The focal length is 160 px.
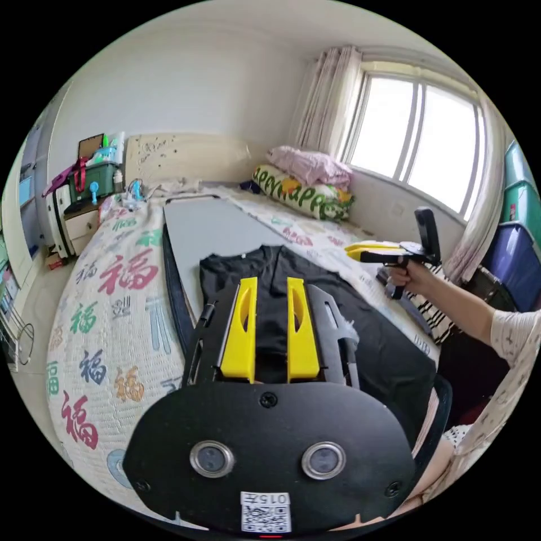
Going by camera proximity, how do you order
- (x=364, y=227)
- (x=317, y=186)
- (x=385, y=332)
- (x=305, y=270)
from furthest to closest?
(x=364, y=227) → (x=317, y=186) → (x=305, y=270) → (x=385, y=332)

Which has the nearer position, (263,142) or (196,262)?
(196,262)

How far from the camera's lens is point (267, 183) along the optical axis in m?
1.999

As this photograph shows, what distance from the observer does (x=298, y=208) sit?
1727 mm

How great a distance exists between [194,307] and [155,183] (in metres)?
2.057

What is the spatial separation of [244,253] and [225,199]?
1221 mm

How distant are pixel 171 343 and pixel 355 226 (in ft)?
7.538

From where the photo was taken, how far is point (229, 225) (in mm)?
985

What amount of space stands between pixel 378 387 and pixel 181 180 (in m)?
2.733

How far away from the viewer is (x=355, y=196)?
6.143ft

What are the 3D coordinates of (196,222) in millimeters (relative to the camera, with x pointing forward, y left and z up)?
(949, 500, 356)

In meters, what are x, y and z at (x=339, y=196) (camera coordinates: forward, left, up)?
(1.705, -0.827, 0.969)

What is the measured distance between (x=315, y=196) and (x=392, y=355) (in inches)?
62.40

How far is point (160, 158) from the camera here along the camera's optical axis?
5.058 feet

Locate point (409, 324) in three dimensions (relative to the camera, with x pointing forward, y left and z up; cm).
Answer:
(58.7, -68.2, -24.3)

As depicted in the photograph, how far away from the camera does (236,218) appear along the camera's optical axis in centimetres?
111.4

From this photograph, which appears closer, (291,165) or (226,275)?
(226,275)

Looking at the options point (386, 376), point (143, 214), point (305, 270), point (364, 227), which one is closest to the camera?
point (386, 376)

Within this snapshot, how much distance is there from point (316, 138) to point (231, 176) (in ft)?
5.064

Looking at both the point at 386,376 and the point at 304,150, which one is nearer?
the point at 386,376

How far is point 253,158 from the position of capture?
230.2 cm

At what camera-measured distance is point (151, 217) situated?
91.6 cm

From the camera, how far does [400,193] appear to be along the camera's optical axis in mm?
1398
